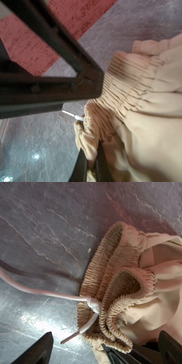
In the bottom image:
Query: Does the end effector need a leftward or rightward shift to align with the white drawstring at pixel (20, 285)?
Result: left
Query: To aim straight at the white drawstring at pixel (20, 285), how far up or down in the gripper's own frame should the gripper travel? Measure in millimeters.
Result: 29 up
Query: How far away along the pointing direction is the white drawstring at pixel (20, 285) from the gripper fingertips? Measure in millimeters. Digits only.
Result: 36
